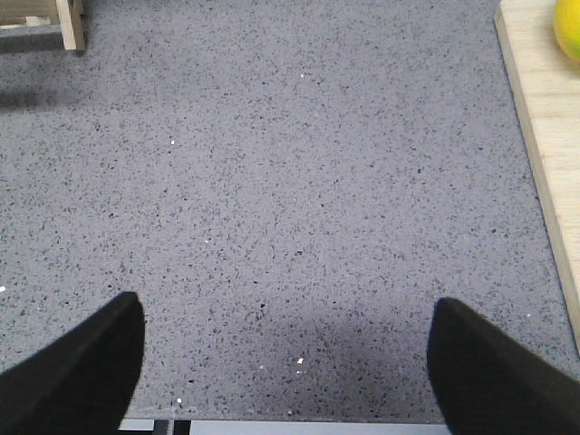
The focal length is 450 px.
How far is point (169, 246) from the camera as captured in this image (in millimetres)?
306

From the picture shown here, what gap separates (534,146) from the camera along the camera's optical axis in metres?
0.300

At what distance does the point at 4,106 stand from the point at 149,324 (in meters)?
0.234

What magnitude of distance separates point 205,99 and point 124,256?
13.9 centimetres

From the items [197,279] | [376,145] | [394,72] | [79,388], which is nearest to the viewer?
[79,388]

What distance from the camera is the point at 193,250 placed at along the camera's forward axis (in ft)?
0.993

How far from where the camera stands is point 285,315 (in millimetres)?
278

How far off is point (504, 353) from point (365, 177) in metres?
0.237

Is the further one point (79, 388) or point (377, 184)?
point (377, 184)

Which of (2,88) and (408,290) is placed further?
(2,88)

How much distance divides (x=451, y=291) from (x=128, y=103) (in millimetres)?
280

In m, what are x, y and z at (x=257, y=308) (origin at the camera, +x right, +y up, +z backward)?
(-0.021, -0.069, -0.281)

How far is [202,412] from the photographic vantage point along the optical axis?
0.258 metres

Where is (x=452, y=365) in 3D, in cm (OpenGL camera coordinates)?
(3.6, -3.7, -9.9)

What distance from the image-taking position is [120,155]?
34.2cm

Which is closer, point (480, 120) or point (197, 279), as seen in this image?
point (197, 279)

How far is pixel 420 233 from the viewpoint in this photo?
295 mm

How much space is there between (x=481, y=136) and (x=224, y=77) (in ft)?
0.670

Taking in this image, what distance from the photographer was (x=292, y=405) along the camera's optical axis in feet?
0.839

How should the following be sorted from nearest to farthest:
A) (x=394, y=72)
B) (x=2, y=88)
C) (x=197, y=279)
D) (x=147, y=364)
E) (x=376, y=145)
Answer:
(x=147, y=364), (x=197, y=279), (x=376, y=145), (x=394, y=72), (x=2, y=88)

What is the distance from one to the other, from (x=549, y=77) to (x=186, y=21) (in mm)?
296

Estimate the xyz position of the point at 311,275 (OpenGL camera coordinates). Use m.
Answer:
(0.013, -0.049, -0.288)

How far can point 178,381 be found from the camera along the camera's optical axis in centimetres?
26.7
